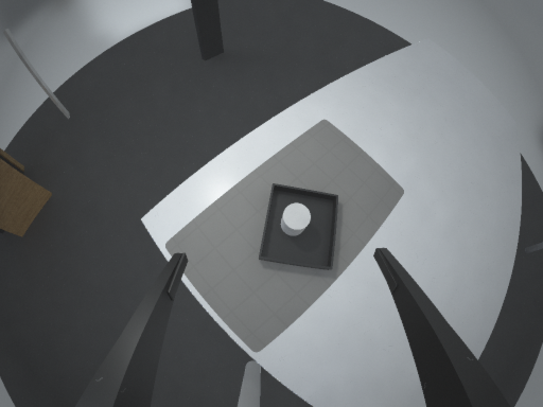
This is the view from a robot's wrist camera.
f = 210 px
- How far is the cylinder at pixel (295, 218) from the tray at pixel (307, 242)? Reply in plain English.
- About 6.4 centimeters, straight-line.
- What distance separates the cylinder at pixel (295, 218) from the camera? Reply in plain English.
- Looks like 34.3 centimeters.
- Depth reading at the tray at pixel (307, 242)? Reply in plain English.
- Maybe 37.9 centimeters.
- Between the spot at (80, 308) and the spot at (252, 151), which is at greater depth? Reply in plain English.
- The spot at (80, 308) is further.
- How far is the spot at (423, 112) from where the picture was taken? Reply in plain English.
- Estimated at 54.1 centimeters.
